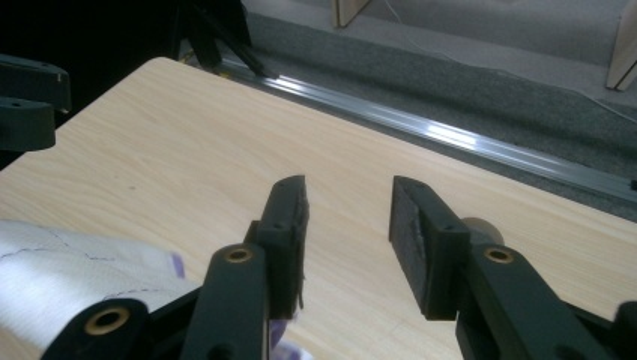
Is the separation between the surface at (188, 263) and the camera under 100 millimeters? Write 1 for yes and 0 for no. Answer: 0
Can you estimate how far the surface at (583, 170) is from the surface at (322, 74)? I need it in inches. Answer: 40 inches
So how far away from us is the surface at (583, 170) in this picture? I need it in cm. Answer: 103 centimeters
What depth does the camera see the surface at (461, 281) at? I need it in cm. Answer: 7 centimeters
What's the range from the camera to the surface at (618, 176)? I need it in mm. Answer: 1010 millimeters
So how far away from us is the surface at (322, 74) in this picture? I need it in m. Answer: 1.45 meters
